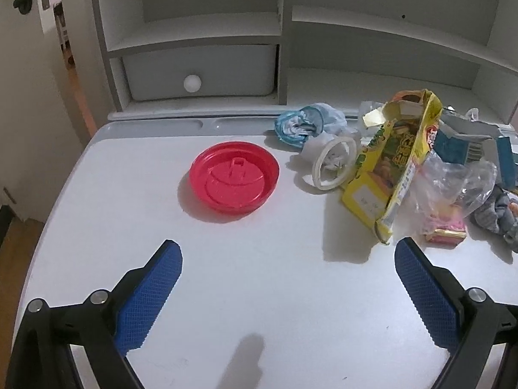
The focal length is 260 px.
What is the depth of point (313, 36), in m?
0.462
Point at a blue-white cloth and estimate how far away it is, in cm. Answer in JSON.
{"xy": [306, 120], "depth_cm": 32.0}
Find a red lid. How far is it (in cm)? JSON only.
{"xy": [234, 180], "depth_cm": 27.4}
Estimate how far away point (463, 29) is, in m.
0.415
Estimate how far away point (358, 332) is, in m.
0.189
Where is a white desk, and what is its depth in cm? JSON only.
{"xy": [267, 300], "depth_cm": 21.3}
